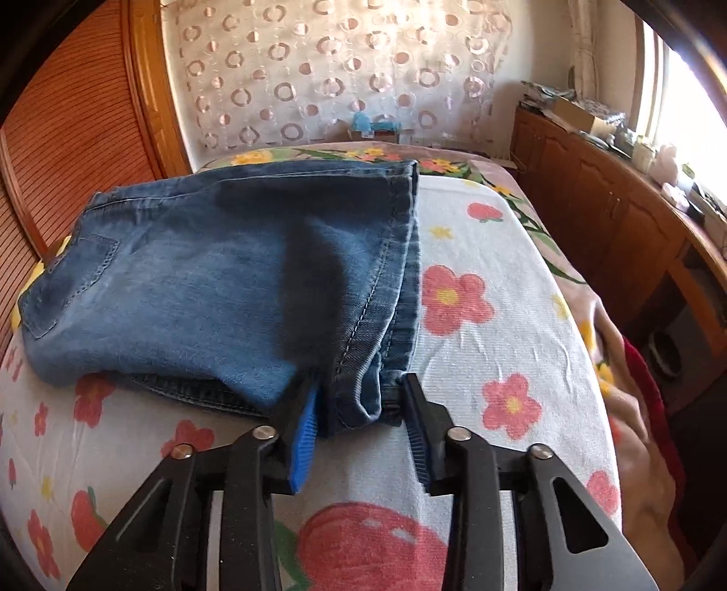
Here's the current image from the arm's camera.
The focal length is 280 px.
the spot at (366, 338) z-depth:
12 cm.
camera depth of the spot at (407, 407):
10 cm.
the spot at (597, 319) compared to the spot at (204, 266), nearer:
The spot at (204, 266).
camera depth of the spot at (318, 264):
15 cm.
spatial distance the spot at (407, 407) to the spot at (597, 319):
56 cm.
